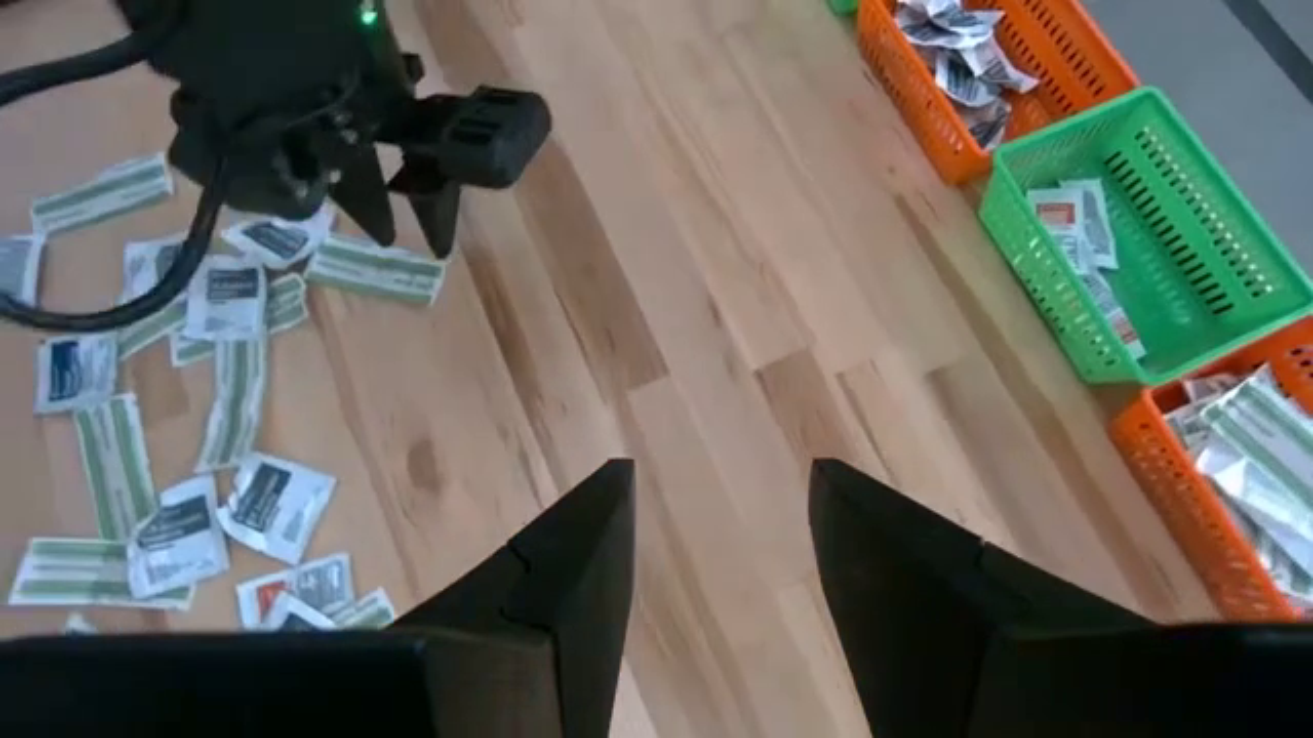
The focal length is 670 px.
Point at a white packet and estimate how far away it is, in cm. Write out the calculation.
Location: (271, 511)
Edges: (255, 547), (293, 463)
Span in pixels = √((293 - 255)² + (547 - 463)²) = 92 px
Actual span ≈ 4.9 cm
Depth = focal length · actual span / span in pixels = 670 · 4.9 / 92 = 35.7 cm
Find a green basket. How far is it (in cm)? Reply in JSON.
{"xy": [1211, 285], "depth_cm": 38.7}
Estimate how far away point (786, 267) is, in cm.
41.5
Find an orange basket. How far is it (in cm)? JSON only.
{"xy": [1055, 44], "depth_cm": 41.9}
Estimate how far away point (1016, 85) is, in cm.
42.9
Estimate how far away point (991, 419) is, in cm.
38.7
